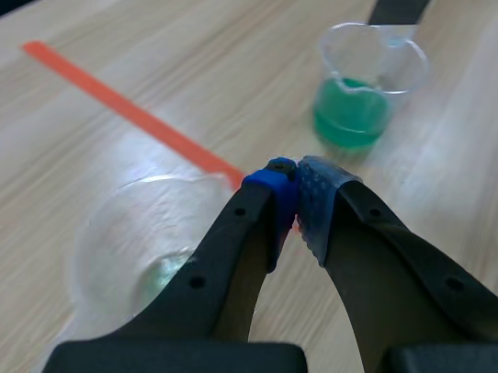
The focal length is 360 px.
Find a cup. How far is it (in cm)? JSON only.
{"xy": [372, 73], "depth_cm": 36.3}
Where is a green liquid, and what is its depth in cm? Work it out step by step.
Pixel: (350, 119)
Opposite edges: (314, 105), (385, 127)
Apparent span = √((385 - 314)² + (127 - 105)²) = 74 px
Real span ≈ 6.9 cm
Depth = focal length × real span / apparent span = 360 × 6.9 / 74 = 33.6 cm
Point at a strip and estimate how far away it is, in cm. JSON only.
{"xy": [211, 163], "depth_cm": 32.7}
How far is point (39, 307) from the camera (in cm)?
24.6
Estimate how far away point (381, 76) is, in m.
0.361
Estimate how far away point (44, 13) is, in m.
0.428
